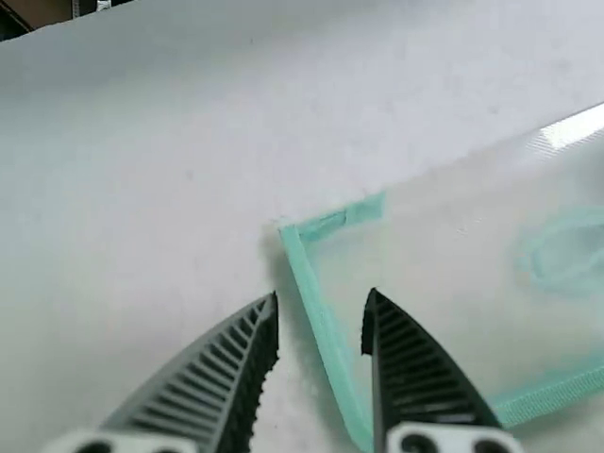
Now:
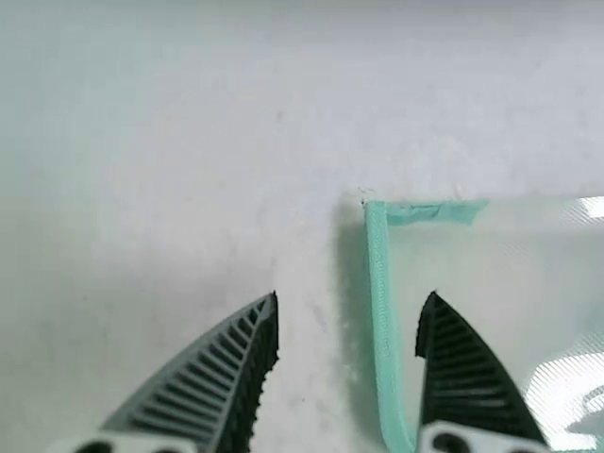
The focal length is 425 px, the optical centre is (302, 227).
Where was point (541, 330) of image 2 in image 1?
[467, 288]
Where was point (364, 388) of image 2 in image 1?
[327, 395]
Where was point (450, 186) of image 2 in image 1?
[352, 189]
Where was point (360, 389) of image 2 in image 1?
[324, 397]
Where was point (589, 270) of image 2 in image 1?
[494, 220]
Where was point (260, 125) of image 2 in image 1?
[173, 195]
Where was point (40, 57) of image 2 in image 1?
out of view
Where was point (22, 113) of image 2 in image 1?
out of view
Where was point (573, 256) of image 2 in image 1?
[476, 213]
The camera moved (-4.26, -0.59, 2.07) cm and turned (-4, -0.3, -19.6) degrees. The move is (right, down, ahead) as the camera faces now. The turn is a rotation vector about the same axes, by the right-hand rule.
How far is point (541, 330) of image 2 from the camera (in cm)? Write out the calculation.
Match in image 1: (467, 288)
Lens distortion: small
Corrected for the turn = (467, 288) rotated by (4, 0.3, 19.6) degrees = (443, 310)
Parallax in x = 443 - 541 = -98 px
Pixels from centre = 443 - 302 = 141 px
Depth = (focal length * move right - pixels from centre * move ahead) / parallax = (425 * (-4.26) - 141 * 2.07) / (-98) = (-1810.5 - 291.87) / (-98) = -2102.37 / (-98) = 21.5 cm
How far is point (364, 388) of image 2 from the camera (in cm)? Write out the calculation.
Match in image 1: (327, 395)
Lens distortion: small
Corrected for the turn = (327, 395) rotated by (4, 0.3, 19.6) degrees = (277, 361)
Parallax in x = 277 - 364 = -87 px
Pixels from centre = 277 - 302 = -25 px
Depth = (focal length * move right - pixels from centre * move ahead) / parallax = (425 * (-4.26) - (-25) * 2.07) / (-87) = (-1810.5 - (-51.75)) / (-87) = -1758.75 / (-87) = 20.2 cm
